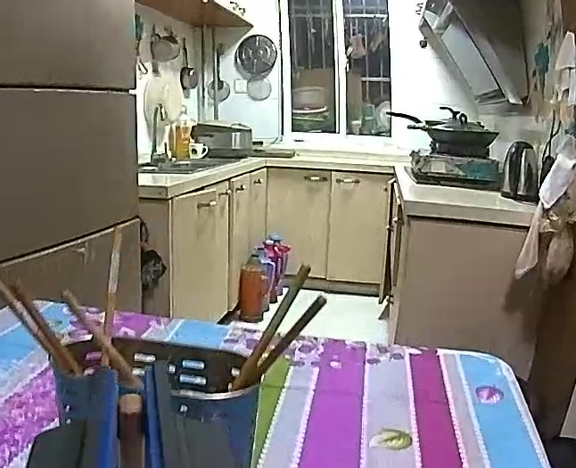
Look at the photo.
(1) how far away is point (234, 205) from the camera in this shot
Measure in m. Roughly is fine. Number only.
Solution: 2.64
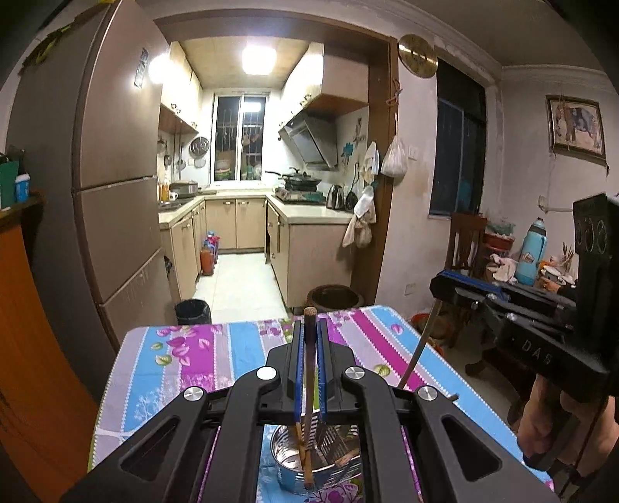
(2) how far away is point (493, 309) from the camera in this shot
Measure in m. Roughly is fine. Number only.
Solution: 0.11
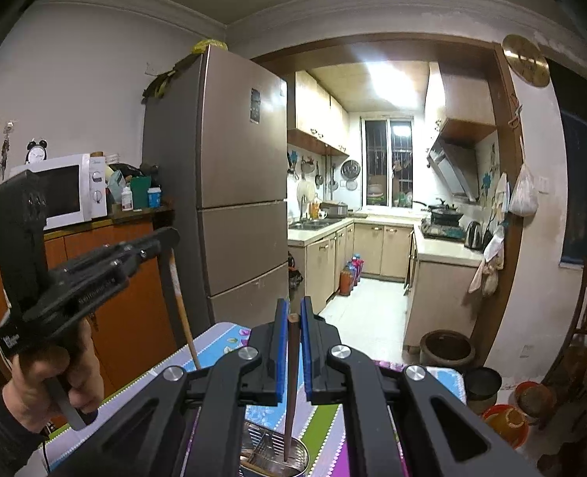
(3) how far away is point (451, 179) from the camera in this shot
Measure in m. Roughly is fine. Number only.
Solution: 1.97
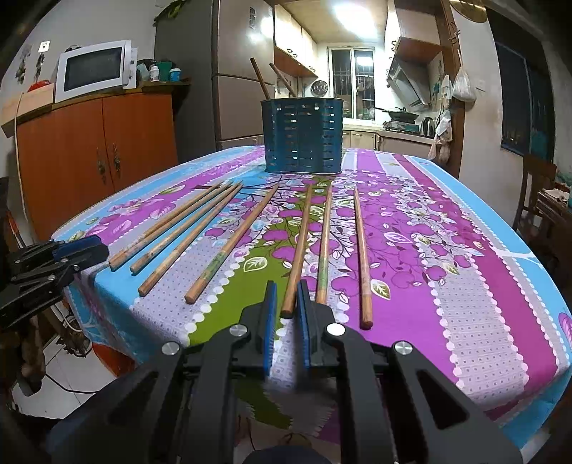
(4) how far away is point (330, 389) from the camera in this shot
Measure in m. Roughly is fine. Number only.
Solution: 0.08
